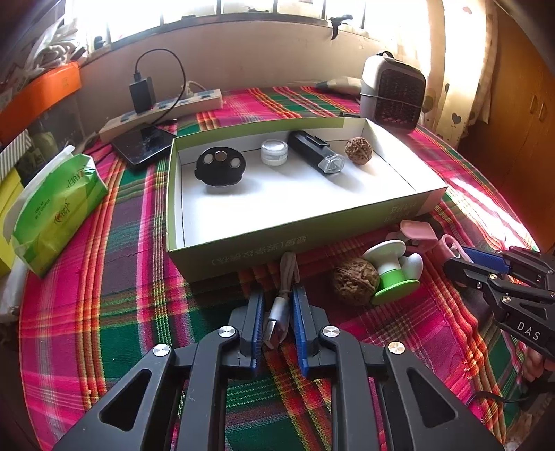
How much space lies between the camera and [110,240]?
149 mm

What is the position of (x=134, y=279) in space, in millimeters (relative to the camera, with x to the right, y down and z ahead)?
(-106, 32, 130)

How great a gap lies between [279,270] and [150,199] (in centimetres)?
14.5

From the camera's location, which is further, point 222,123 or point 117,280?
point 222,123

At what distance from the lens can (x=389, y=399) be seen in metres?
0.045

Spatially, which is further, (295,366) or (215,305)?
(215,305)

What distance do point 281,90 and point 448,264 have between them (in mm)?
501

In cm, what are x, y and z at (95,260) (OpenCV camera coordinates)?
(-15.9, 2.1, 13.5)

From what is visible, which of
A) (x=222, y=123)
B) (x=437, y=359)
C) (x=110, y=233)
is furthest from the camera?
(x=222, y=123)

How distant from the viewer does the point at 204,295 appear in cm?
12.7

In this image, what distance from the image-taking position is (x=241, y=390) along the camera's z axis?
3.67 inches

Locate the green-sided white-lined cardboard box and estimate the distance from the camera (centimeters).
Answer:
[243, 243], 11.6 centimeters

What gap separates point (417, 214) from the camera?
0.566 ft

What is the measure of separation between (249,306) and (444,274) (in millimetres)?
162

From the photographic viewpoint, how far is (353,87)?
15.70 inches

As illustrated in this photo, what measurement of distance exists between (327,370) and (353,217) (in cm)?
9.9

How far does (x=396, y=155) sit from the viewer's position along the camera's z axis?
0.214 m

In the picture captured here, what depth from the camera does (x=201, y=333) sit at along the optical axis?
0.368ft
